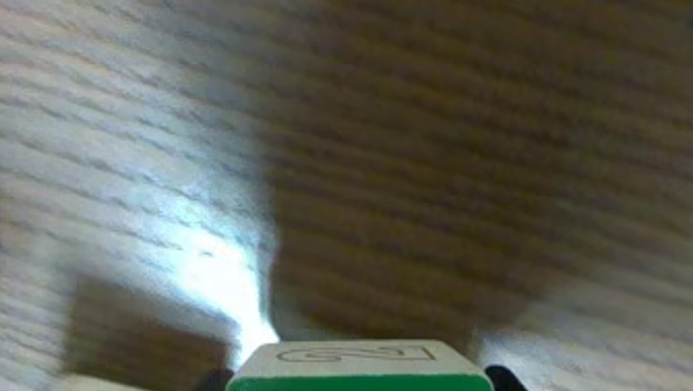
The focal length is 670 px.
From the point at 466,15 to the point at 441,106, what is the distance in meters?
0.013

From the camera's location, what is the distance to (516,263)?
0.335ft

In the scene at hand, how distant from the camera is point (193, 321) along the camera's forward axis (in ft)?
0.362

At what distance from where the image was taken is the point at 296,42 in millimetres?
94

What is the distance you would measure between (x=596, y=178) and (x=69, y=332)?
8.8cm

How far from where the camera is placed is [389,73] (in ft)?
0.309

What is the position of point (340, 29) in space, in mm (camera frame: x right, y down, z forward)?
(-1, -23, 93)

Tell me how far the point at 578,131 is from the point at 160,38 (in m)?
0.061

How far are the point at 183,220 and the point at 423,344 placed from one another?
4.1cm

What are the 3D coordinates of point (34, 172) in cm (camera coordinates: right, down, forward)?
(-4.8, -0.4, 10.4)

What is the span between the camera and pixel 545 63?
9.2 centimetres

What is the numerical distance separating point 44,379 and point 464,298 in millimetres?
73

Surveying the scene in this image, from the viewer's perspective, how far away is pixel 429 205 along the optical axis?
0.100m

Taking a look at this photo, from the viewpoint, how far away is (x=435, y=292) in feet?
0.344

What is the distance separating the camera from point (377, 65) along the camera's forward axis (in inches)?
3.70

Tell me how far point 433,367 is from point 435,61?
0.135 ft

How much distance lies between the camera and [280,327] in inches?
4.31

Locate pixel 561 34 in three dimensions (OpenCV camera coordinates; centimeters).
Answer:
(2.9, -2.2, 9.0)
